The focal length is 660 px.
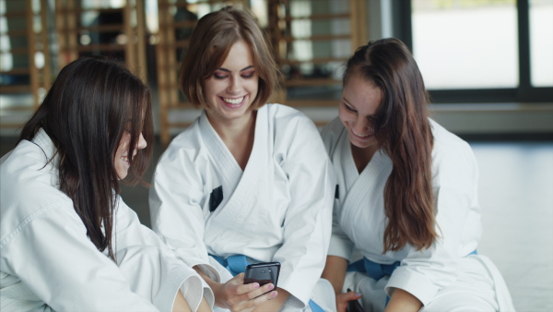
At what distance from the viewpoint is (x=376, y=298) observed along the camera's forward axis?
218cm

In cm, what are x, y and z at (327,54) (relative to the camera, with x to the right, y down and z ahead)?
(55, -109, 703)

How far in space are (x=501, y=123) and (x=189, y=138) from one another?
4.38m

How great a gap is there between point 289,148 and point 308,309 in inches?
20.7

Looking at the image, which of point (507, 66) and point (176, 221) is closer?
point (176, 221)

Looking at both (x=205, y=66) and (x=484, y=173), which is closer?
(x=205, y=66)

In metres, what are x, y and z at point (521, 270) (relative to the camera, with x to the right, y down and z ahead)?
(1.04, 0.49, 2.77)

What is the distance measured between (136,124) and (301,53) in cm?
567

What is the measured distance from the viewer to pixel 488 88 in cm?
648

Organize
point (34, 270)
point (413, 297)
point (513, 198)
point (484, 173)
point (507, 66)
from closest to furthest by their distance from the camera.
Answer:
point (34, 270)
point (413, 297)
point (513, 198)
point (484, 173)
point (507, 66)

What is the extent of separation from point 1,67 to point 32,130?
769 centimetres

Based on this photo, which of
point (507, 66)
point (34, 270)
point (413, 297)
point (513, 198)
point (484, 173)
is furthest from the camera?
point (507, 66)

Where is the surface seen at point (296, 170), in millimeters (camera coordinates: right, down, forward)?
(65, 47, 2145)

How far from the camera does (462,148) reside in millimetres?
2102

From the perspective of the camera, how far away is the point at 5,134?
7.51 meters

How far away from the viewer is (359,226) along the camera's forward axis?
215 centimetres

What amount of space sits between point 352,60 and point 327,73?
16.7ft

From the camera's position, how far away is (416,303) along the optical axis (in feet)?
6.29

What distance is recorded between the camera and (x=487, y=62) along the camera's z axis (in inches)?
255

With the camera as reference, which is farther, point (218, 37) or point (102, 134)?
point (218, 37)

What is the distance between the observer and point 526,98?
616 centimetres

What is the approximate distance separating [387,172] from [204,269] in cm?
66

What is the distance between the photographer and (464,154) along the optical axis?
2.09 m
